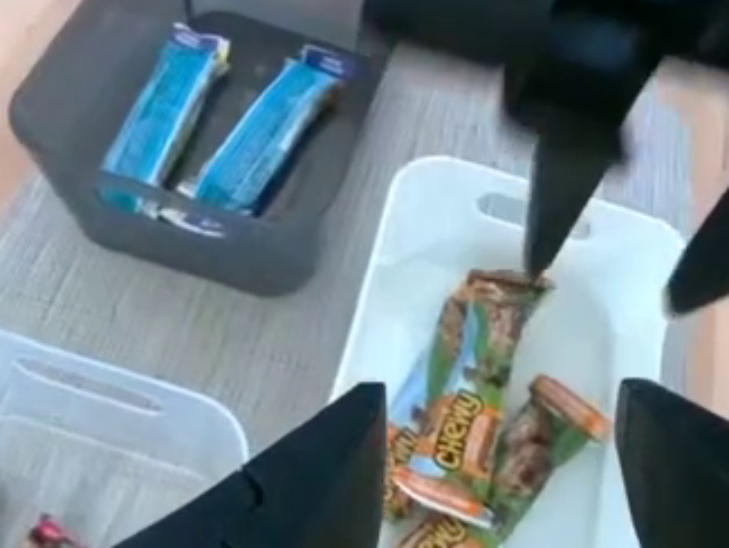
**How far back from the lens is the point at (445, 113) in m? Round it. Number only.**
0.45

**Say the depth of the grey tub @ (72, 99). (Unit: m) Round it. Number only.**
0.34

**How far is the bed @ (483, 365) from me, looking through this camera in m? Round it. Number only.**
Can't see any bed.

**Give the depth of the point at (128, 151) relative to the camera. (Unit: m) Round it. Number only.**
0.37

